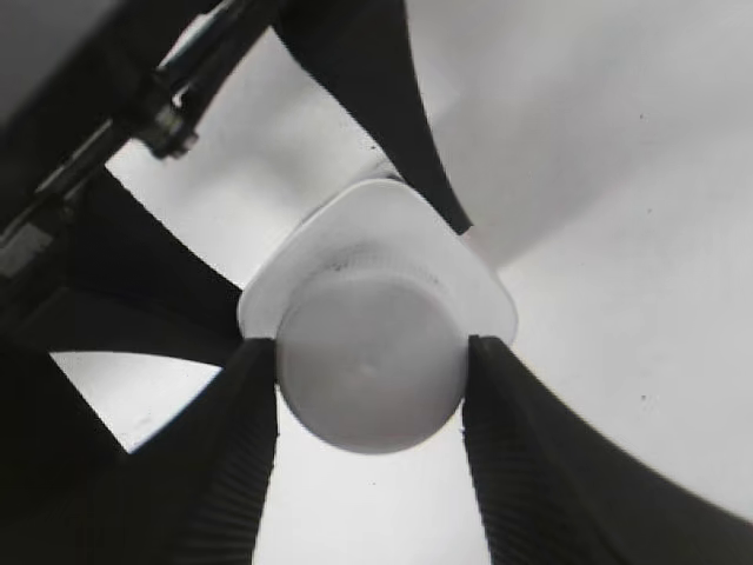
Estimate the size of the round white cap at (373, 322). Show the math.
Actual size ≈ 5.7 cm
Edges: (291, 411), (456, 234)
Size in the image = √((456 - 291)² + (411 - 234)²) = 242 px
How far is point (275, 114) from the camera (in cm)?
22.5
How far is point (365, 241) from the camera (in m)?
0.140
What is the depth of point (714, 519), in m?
0.062
